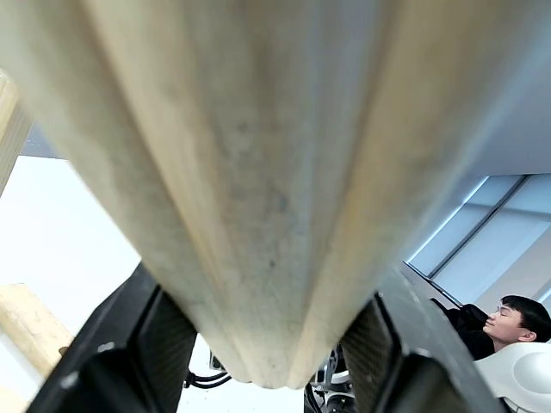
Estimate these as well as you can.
The point at (x=21, y=367) is at a depth of 9 inches.
The camera is separated from the point at (x=28, y=200) by 17 inches.
In this image, the depth of the point at (x=449, y=15) is roughly 1 inch.
Going straight from the point at (x=272, y=153) to the point at (x=166, y=310) covers 2 inches.
Straight-line distance, the point at (x=21, y=367) to the point at (x=449, y=15): 14 inches.
